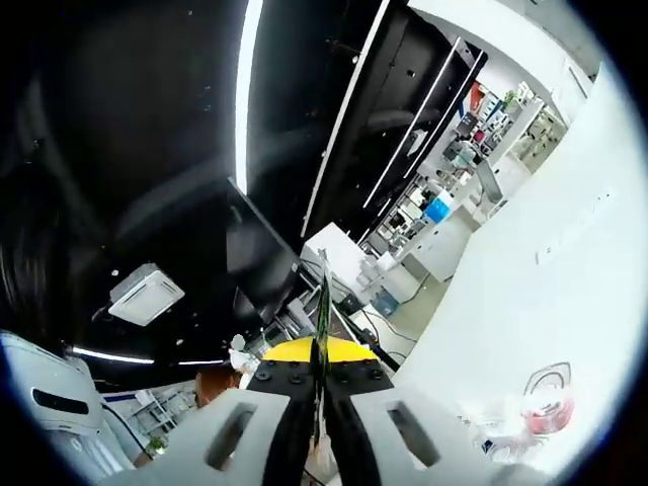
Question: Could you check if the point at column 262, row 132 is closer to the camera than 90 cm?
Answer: Nope

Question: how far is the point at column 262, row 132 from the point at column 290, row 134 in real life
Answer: Around 40.2 cm

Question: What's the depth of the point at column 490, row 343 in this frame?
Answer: Around 29.5 cm

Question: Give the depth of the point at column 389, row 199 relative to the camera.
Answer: Around 567.1 cm

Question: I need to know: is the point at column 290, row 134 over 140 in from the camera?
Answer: Nope

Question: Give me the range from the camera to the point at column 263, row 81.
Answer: Around 159.4 cm

